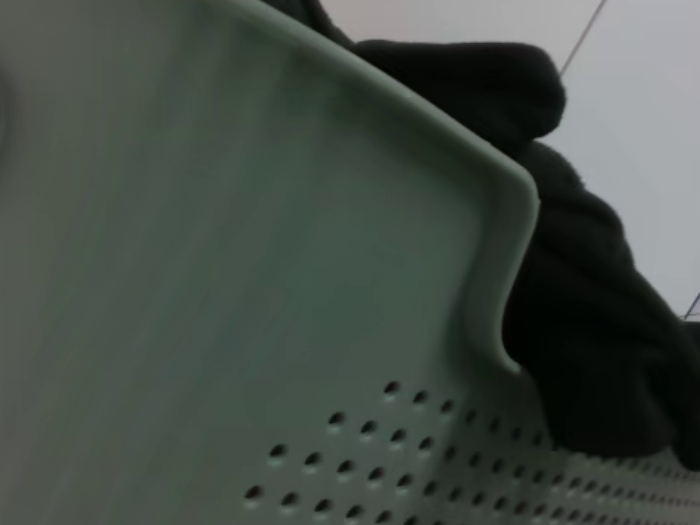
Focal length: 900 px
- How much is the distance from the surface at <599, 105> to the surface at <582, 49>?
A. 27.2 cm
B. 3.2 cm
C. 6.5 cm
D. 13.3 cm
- C. 6.5 cm
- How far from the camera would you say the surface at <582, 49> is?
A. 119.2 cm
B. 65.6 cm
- B. 65.6 cm
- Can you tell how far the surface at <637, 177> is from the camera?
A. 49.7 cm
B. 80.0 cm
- B. 80.0 cm
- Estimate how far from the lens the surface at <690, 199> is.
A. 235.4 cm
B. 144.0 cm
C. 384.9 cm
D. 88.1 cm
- D. 88.1 cm
